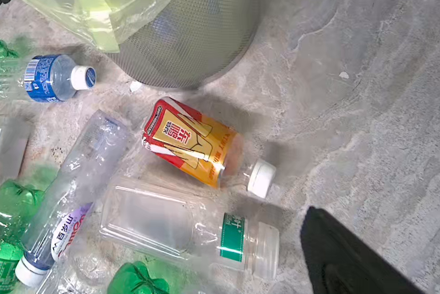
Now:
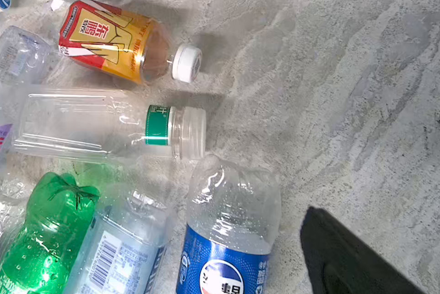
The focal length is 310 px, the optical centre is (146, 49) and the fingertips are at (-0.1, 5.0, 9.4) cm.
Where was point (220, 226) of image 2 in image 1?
out of view
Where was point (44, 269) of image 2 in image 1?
out of view
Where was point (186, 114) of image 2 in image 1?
[260, 232]
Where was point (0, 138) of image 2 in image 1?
[82, 215]
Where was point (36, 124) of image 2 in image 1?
[119, 215]
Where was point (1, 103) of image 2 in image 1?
[86, 182]
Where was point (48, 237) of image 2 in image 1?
out of view
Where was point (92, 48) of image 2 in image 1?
[174, 150]
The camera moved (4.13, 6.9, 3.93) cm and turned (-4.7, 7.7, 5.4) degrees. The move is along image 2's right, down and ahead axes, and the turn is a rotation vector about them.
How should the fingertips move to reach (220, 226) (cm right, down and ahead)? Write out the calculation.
Match in image 1: out of view, so can't triangulate
Estimated depth ≈ 19.6 cm
Right of the camera ≈ 4.7 cm
Down from the camera ≈ 10.5 cm
Offset = (right, down, depth) − fingertips = (4.7, 10.5, 19.6) − (-0.1, 5.0, 9.4) = (4.8, 5.5, 10.2) cm
Between the fingers? no
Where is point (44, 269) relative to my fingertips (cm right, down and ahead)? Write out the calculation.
Match in image 1: out of view, so can't triangulate
Estimated depth ≈ 22.6 cm
Right of the camera ≈ -7.5 cm
Down from the camera ≈ 15.1 cm
Offset = (right, down, depth) − fingertips = (-7.5, 15.1, 22.6) − (-0.1, 5.0, 9.4) = (-7.4, 10.1, 13.2) cm
Between the fingers? no
